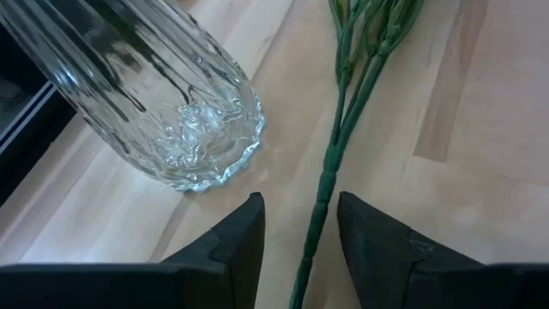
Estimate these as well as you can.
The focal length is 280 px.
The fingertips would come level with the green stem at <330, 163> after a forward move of 1.6 cm.
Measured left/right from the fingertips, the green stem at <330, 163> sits 1.3 cm right.
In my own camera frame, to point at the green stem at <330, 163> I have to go up.
